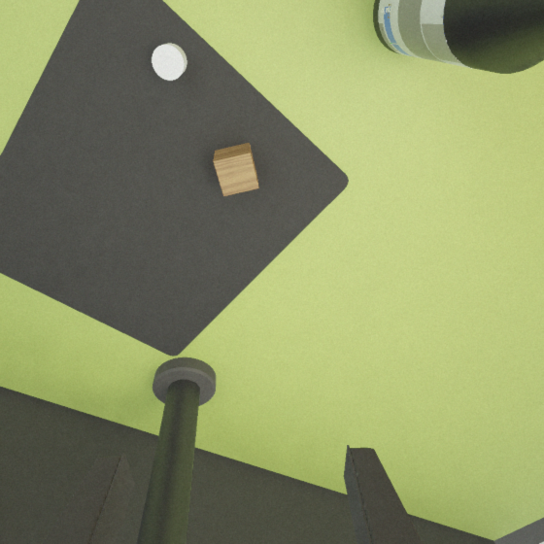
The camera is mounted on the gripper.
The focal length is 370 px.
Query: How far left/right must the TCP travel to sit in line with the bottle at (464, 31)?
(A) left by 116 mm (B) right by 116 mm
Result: B
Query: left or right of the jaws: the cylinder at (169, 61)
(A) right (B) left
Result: B
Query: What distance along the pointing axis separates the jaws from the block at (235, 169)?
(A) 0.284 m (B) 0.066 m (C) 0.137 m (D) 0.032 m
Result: A
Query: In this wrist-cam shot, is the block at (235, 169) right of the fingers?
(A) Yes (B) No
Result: B
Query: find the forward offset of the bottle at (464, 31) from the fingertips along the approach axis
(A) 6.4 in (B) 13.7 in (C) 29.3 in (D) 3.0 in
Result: A
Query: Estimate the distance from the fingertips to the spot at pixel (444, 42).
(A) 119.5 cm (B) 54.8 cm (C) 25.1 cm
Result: C
